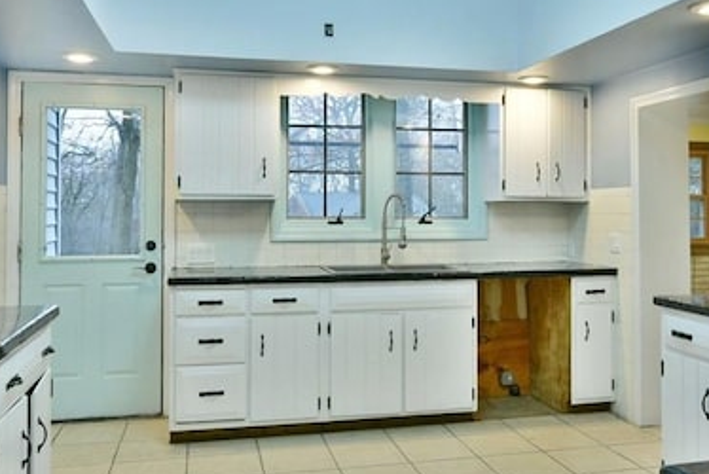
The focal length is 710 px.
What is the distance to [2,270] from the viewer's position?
4185 mm

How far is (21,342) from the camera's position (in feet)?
7.12

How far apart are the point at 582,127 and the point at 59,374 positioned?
140 inches

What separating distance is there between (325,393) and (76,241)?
1.74 metres

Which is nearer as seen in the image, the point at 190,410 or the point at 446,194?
the point at 190,410

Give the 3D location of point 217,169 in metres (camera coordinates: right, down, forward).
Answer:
(-0.79, -0.39, 4.15)

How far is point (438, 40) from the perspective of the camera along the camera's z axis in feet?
13.1

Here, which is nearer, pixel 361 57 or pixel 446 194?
pixel 361 57

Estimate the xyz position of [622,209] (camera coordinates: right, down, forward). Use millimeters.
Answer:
(1622, -167, 4198)

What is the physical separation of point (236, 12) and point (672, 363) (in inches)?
109

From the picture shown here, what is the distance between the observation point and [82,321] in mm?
4330

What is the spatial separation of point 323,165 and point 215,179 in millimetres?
745

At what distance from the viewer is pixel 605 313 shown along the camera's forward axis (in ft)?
14.1

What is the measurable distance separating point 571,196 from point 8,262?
3433mm

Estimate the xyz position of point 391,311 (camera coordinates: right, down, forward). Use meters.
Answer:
(0.21, 0.42, 4.06)

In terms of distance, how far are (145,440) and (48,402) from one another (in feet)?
4.77

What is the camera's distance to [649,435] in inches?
155

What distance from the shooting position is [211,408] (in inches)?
153

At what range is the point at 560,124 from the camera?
450 cm

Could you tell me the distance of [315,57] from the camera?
3.87 meters
